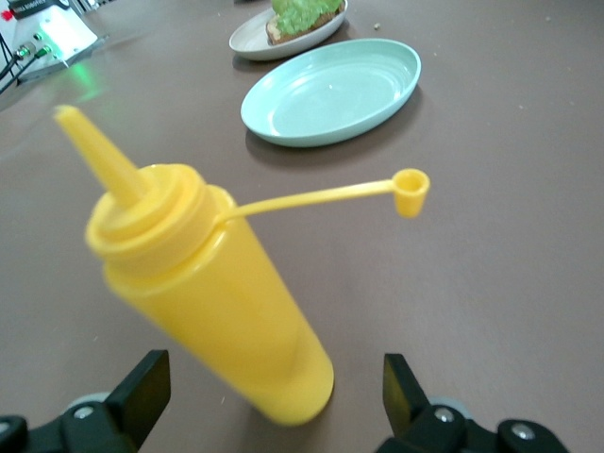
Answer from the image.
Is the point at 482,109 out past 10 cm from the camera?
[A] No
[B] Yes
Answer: [B]
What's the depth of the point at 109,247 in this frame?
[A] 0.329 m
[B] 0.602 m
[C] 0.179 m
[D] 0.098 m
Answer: [D]
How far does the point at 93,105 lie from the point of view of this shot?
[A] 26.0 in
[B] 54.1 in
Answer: [A]
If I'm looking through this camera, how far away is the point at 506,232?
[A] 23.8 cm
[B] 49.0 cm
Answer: [A]
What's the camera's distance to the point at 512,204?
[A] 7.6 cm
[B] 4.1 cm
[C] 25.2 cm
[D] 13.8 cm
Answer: [C]
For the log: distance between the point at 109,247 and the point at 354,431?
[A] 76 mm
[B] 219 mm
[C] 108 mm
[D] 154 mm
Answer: [D]
